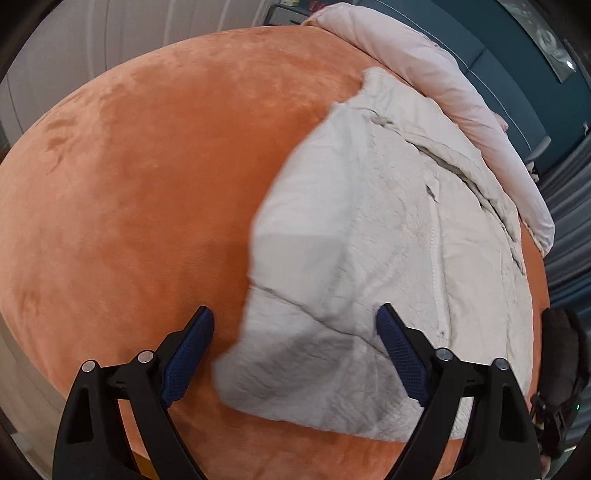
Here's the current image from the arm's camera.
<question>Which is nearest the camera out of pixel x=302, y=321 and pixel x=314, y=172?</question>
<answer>Pixel x=302, y=321</answer>
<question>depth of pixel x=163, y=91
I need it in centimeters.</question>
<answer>15.9 cm</answer>
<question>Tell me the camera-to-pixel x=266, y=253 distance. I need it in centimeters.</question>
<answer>11.6 cm</answer>
